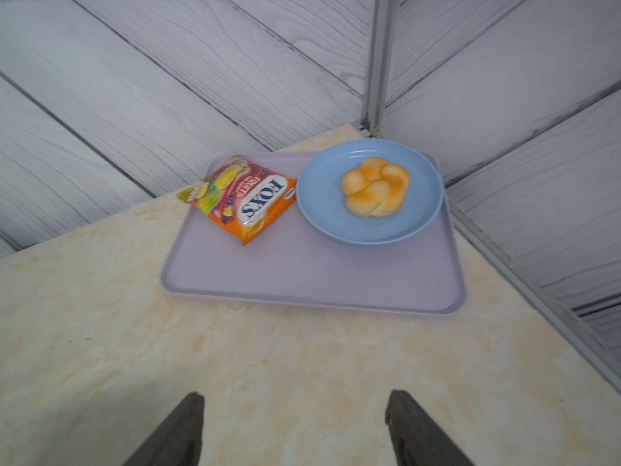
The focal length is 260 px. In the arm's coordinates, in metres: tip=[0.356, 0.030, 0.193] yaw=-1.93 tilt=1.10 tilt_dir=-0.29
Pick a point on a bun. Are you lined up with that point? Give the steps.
Bun: pixel (375, 187)
Spot straight below the gripper: (322, 431)
Gap right in the picture ≈ 0.083 m
Gap up in the picture ≈ 0.240 m
Picture right, in the arm's axes = (cos(yaw), sin(yaw)) = (cos(-1.93), sin(-1.93)) = (-0.352, -0.936)
Picture up, in the arm's axes = (-sin(yaw), cos(yaw)) = (0.936, -0.352)
Move = gap right × picture right + gap up × picture up = 0.083 × (-0.352, -0.936) + 0.240 × (0.936, -0.352) = (0.195, -0.162) m
Target = tip + move = (0.356, 0.030) + (0.195, -0.162) = (0.551, -0.132) m
Length of the move = √(0.195² + (-0.162)²) = 0.254 m
Lined up (within 0.02 m)? 0.254 ≥ 0.02, so no
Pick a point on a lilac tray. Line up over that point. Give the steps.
Lilac tray: pixel (309, 274)
Spot straight below the gripper: (322, 431)
Gap right in the picture ≈ -0.008 m
Gap up in the picture ≈ 0.149 m
Picture right, in the arm's axes = (cos(yaw), sin(yaw)) = (cos(-1.93), sin(-1.93)) = (-0.352, -0.936)
Picture up, in the arm's axes = (-sin(yaw), cos(yaw)) = (0.936, -0.352)
Move = gap right × picture right + gap up × picture up = -0.008 × (-0.352, -0.936) + 0.149 × (0.936, -0.352) = (0.142, -0.045) m
Target = tip + move = (0.356, 0.030) + (0.142, -0.045) = (0.498, -0.015) m
Length of the move = √(0.142² + (-0.045)²) = 0.149 m
Lined up already (within 0.02 m)? 0.149 ≥ 0.02, so no
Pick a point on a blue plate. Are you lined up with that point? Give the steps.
Blue plate: pixel (322, 210)
Spot straight below the gripper: (322, 431)
Gap right in the picture ≈ 0.014 m
Gap up in the picture ≈ 0.236 m
Picture right, in the arm's axes = (cos(yaw), sin(yaw)) = (cos(-1.93), sin(-1.93)) = (-0.352, -0.936)
Picture up, in the arm's axes = (-sin(yaw), cos(yaw)) = (0.936, -0.352)
Move = gap right × picture right + gap up × picture up = 0.014 × (-0.352, -0.936) + 0.236 × (0.936, -0.352) = (0.216, -0.096) m
Target = tip + move = (0.356, 0.030) + (0.216, -0.096) = (0.572, -0.066) m
Length of the move = √(0.216² + (-0.096)²) = 0.236 m
Lined up (within 0.02 m)? 0.236 ≥ 0.02, so no
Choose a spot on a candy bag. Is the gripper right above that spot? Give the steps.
Candy bag: pixel (248, 199)
Spot straight below the gripper: (322, 431)
Gap right in the picture ≈ -0.086 m
Gap up in the picture ≈ 0.248 m
Picture right, in the arm's axes = (cos(yaw), sin(yaw)) = (cos(-1.93), sin(-1.93)) = (-0.352, -0.936)
Picture up, in the arm's axes = (-sin(yaw), cos(yaw)) = (0.936, -0.352)
Move = gap right × picture right + gap up × picture up = -0.086 × (-0.352, -0.936) + 0.248 × (0.936, -0.352) = (0.262, -0.007) m
Target = tip + move = (0.356, 0.030) + (0.262, -0.007) = (0.618, 0.023) m
Length of the move = √(0.262² + (-0.007)²) = 0.262 m
Lined up (within 0.02 m)? 0.262 ≥ 0.02, so no
